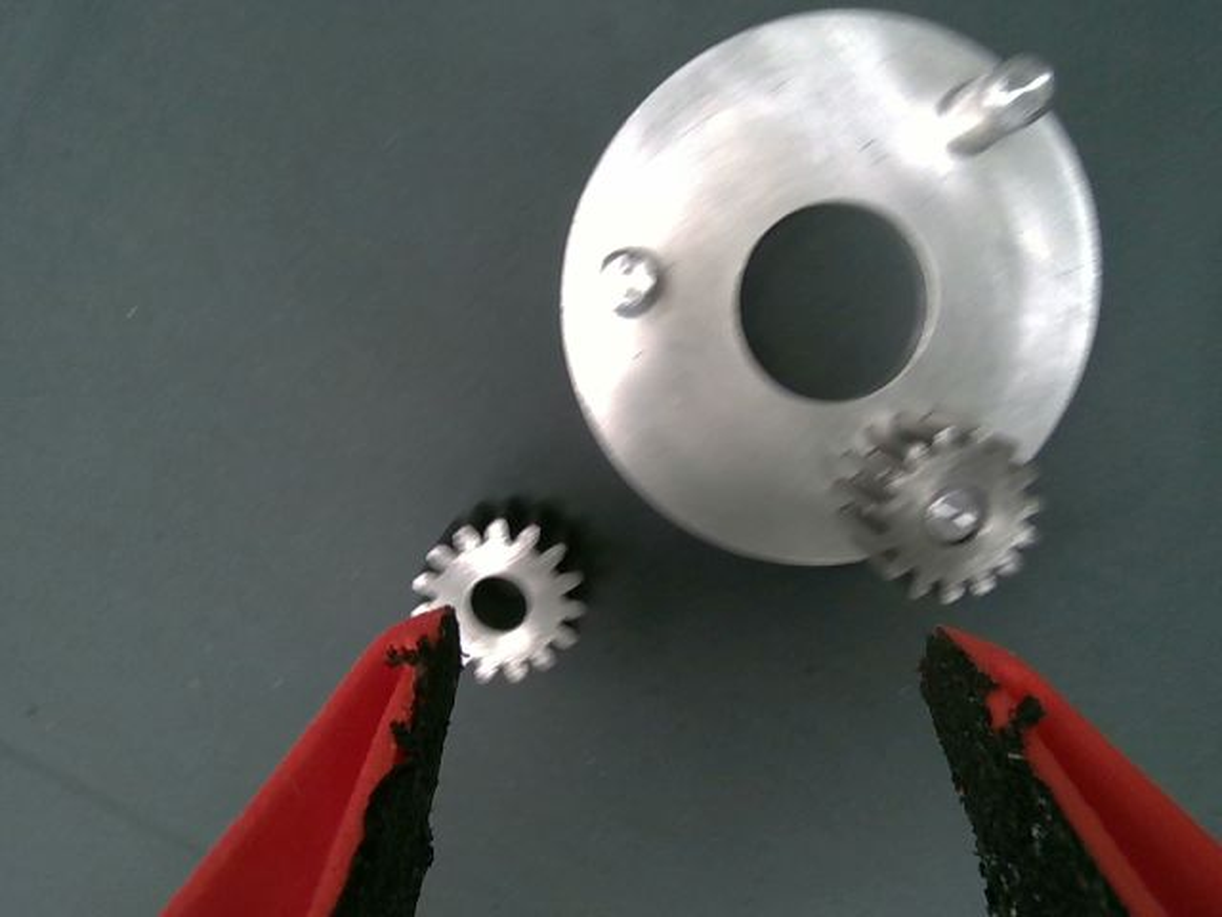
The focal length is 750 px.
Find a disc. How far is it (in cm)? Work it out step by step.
Pixel: (659, 402)
Opposite edges: (591, 421), (1064, 134)
Apparent size = √((1064 − 591)² + (421 − 134)²) = 553 px
Actual size ≈ 13.5 cm
Depth = focal length × actual size / apparent size = 750 × 13.5 / 553 = 18.3 cm
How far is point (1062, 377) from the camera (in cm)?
18.9
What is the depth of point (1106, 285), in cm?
19.0
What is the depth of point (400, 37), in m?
0.17
